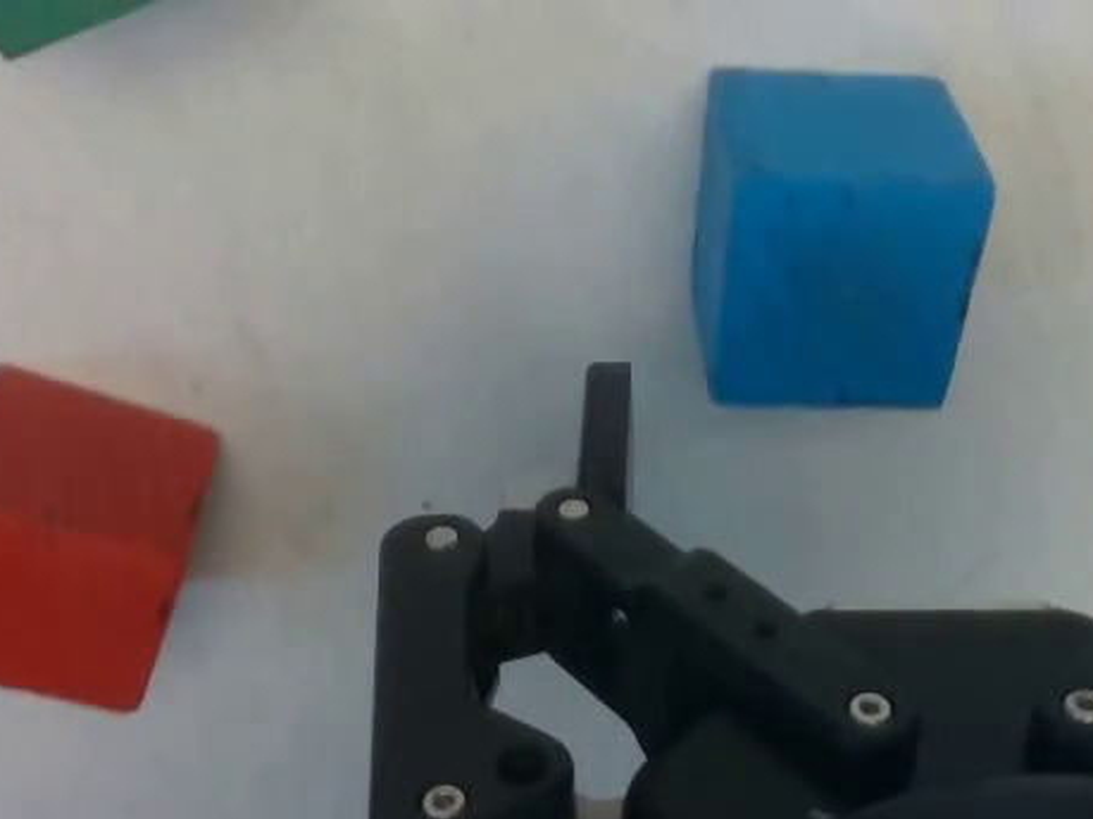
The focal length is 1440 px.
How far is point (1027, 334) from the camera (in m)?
0.35
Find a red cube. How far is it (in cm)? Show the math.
Location: (70, 539)
Edge pixels: (15, 689), (104, 397)
Span in pixels = sqrt((104 - 15)**2 + (689 - 397)**2) = 305 px
Real span ~ 6.7 cm
Depth = focal length * real span / span in pixels = 1440 * 6.7 / 305 = 31.6 cm
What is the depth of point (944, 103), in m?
0.29
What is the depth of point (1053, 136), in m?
0.31
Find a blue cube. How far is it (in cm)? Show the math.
Location: (834, 232)
Edge pixels: (834, 405), (850, 77)
Span in pixels = sqrt((850 - 834)**2 + (405 - 77)**2) = 328 px
Real span ~ 6.5 cm
Depth = focal length * real span / span in pixels = 1440 * 6.5 / 328 = 28.5 cm
